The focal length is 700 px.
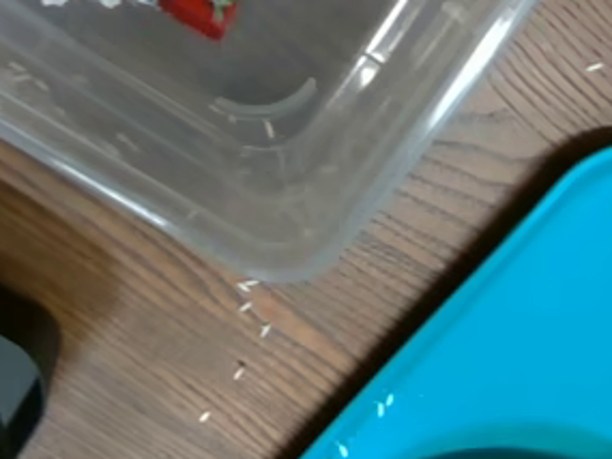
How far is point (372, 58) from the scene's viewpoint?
0.878ft

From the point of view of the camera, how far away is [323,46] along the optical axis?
0.872 feet

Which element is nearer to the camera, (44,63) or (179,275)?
(44,63)

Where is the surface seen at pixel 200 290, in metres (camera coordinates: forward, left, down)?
(0.298, 0.044, 0.025)

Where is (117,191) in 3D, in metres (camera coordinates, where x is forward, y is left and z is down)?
(0.176, 0.047, -0.010)

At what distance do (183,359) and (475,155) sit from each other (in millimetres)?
152

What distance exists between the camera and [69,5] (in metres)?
0.260

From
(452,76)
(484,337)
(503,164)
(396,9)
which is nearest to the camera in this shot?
(452,76)

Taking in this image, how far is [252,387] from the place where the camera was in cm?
31.3

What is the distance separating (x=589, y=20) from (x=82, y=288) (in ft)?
0.766

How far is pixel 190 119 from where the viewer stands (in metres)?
0.274

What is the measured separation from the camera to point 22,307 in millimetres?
297

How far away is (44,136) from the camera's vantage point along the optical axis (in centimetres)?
17.4

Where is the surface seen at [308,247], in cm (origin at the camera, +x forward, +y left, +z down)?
(18.5, -0.1, 0.5)

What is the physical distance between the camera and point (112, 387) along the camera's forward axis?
0.312 meters

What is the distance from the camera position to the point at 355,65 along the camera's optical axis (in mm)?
269

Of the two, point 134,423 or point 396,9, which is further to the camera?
point 134,423

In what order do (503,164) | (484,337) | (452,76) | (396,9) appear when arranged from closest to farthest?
1. (452,76)
2. (396,9)
3. (503,164)
4. (484,337)

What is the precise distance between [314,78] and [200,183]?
0.062 m

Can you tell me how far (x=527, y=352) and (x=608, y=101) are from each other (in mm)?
114

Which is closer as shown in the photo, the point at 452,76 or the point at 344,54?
the point at 452,76

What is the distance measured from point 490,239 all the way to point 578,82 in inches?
2.91

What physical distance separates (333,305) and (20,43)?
16.2 centimetres
